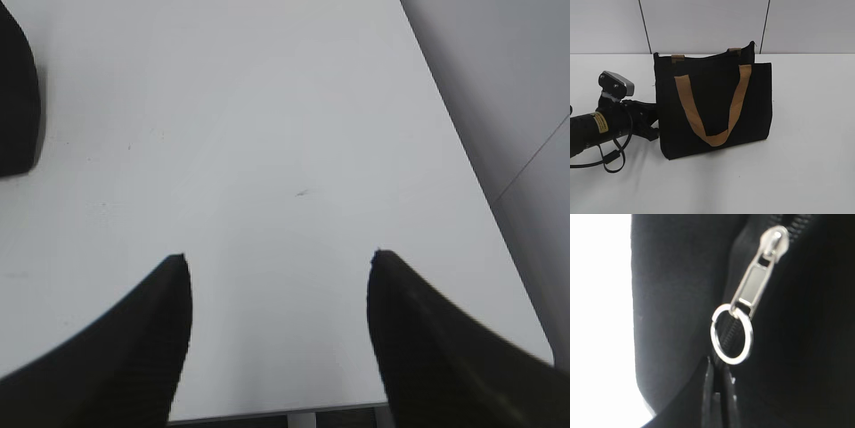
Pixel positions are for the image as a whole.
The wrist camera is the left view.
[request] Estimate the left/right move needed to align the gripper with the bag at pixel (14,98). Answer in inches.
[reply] left: 8.9
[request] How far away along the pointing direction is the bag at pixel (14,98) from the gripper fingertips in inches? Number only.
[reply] 11.4
